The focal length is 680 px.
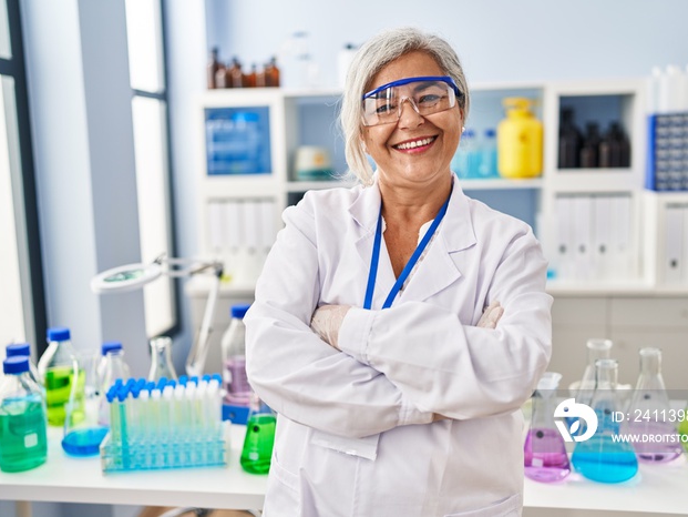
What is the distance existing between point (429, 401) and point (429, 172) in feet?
1.36

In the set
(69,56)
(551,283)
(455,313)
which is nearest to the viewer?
(455,313)

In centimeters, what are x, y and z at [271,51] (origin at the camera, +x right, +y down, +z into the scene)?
(-38, -110, 363)

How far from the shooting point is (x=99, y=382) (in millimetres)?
1710

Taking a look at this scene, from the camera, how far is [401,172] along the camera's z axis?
4.10 feet

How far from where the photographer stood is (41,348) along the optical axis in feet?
7.88

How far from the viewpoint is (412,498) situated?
1.12 metres

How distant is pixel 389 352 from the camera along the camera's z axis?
1105mm

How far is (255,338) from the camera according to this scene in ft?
3.95

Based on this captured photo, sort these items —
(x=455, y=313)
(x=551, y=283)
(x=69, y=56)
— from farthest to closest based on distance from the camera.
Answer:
(x=551, y=283) > (x=69, y=56) > (x=455, y=313)

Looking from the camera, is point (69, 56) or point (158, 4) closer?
point (69, 56)

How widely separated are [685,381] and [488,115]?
61.9 inches

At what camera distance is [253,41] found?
3.63 meters

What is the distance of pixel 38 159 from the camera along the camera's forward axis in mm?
2301

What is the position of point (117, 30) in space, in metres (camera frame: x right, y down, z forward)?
(-0.81, -0.81, 2.44)

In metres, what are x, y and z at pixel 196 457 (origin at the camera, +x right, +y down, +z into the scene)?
(-0.33, 0.45, 1.54)

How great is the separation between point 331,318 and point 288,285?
11 centimetres

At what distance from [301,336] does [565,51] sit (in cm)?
276

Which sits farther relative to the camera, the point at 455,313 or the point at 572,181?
the point at 572,181

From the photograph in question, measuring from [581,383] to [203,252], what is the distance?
2267 millimetres

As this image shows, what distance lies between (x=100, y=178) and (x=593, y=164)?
218cm

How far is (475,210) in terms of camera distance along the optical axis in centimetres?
130

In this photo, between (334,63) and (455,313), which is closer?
(455,313)
